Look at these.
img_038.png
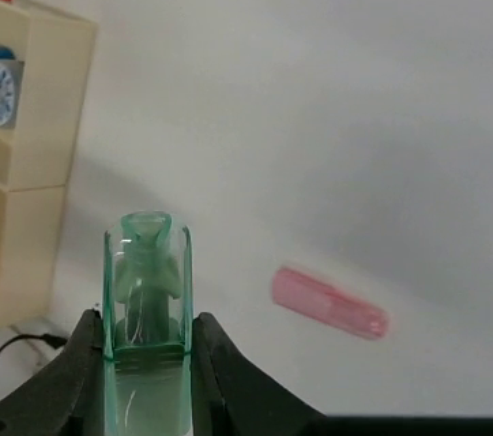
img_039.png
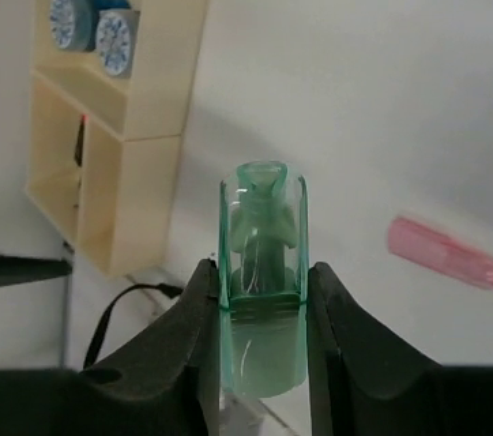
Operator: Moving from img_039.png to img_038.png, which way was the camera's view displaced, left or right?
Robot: right
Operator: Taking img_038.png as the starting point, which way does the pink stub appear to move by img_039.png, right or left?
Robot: right
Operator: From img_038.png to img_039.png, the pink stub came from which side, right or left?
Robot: left
